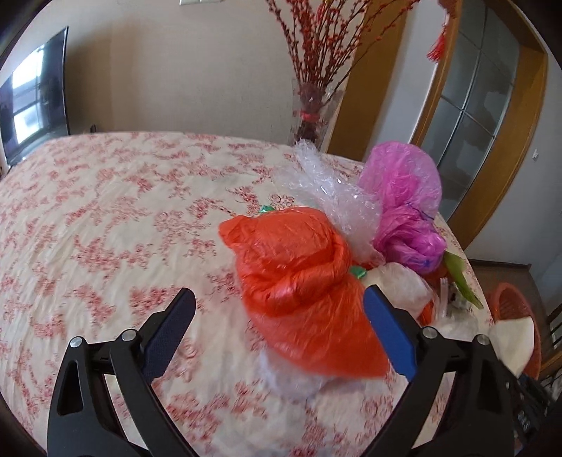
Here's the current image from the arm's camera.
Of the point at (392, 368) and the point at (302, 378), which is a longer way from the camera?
The point at (392, 368) sits farther back.
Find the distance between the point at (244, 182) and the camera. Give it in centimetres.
Roughly 31.2 cm from the viewpoint.
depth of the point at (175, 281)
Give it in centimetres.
The point at (175, 281) sits about 17.8 cm away.
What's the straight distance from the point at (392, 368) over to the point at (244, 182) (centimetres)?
That's roughly 29.8 cm.
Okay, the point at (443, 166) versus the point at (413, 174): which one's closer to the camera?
I'd say the point at (413, 174).
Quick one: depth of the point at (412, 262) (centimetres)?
18.1 cm.
